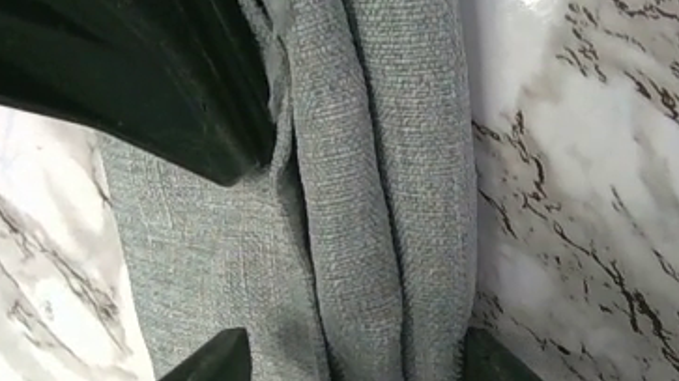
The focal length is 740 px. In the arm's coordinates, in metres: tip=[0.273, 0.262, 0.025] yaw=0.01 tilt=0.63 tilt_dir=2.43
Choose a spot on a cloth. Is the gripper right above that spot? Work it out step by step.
Cloth: pixel (339, 254)
Spot straight below the gripper: (354, 347)
Offset right in the picture ≈ 0.001 m
Offset up in the picture ≈ 0.025 m
Picture right, in the arm's axes = (cos(yaw), sin(yaw)) = (cos(0.01), sin(0.01)) = (1.000, 0.010)
Picture up, in the arm's axes = (-sin(yaw), cos(yaw)) = (-0.010, 1.000)
Move = offset right * picture right + offset up * picture up = 0.001 * (1.000, 0.010) + 0.025 * (-0.010, 1.000) = (0.001, 0.025) m
Goal = tip + move = (0.273, 0.262) + (0.001, 0.025) = (0.274, 0.287) m
Distance to move = sqrt(0.001^2 + 0.025^2) = 0.025 m
Lined up (within 0.02 m)? 0.025 >= 0.02, so no
